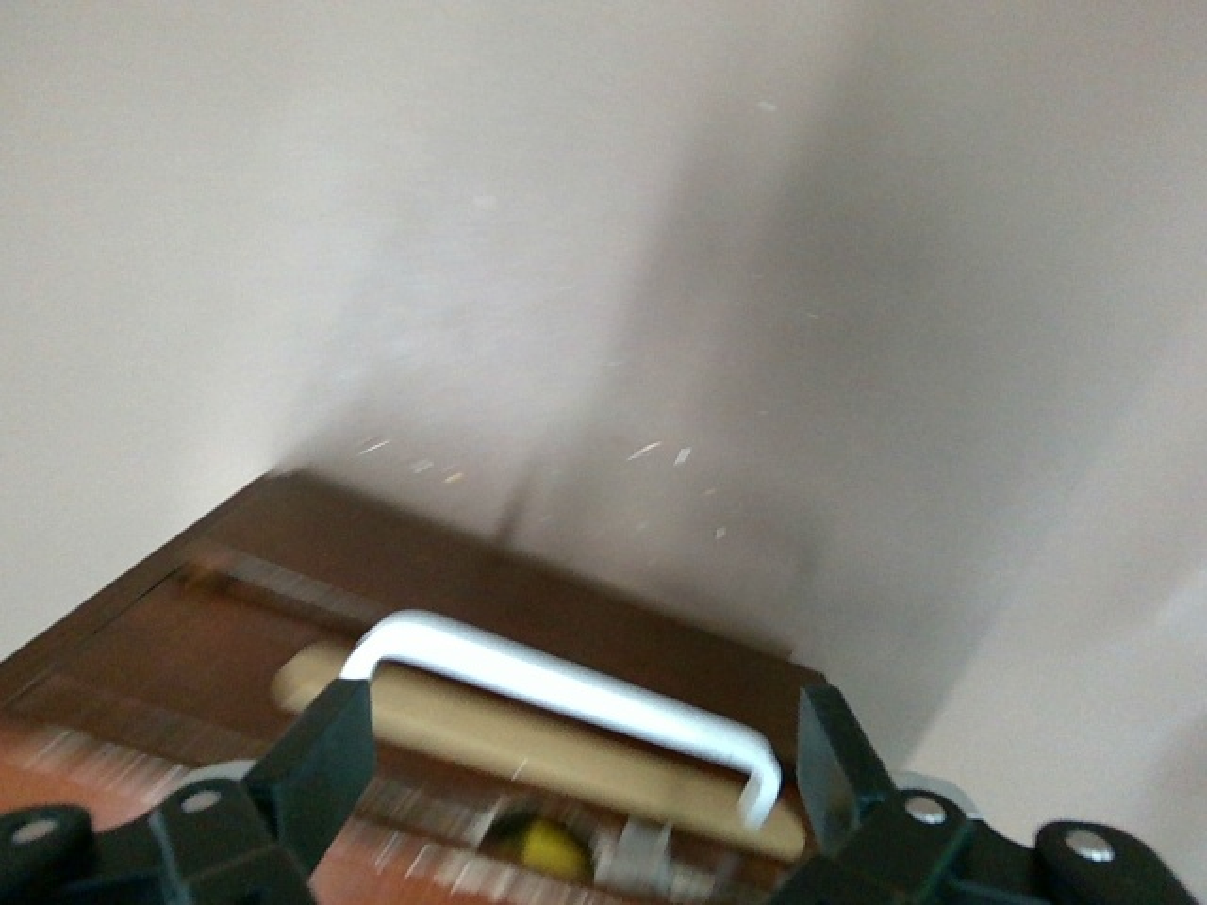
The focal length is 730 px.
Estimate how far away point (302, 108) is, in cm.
34.2
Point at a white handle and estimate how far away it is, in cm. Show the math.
Pixel: (434, 641)
Opposite edges: (364, 635), (778, 787)
Apparent size = √((778 − 364)² + (787 − 635)²) = 441 px
Physical size ≈ 15.7 cm
Depth = focal length × physical size ÷ apparent size = 730 × 15.7 ÷ 441 = 26.0 cm
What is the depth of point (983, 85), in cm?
34.8
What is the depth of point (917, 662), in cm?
43.9
